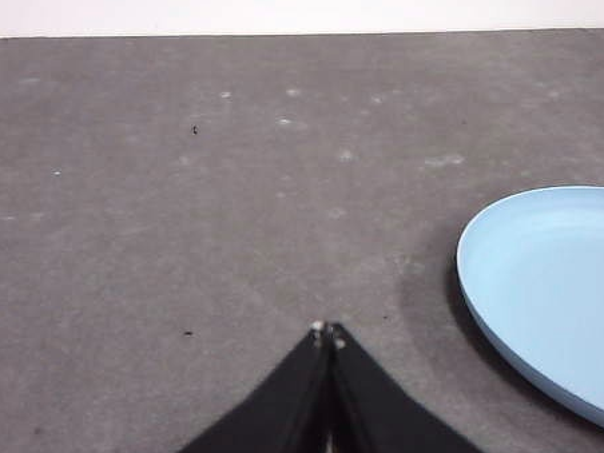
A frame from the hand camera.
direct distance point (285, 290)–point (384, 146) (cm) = 20.1
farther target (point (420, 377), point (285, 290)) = point (285, 290)
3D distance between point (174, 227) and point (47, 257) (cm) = 7.3
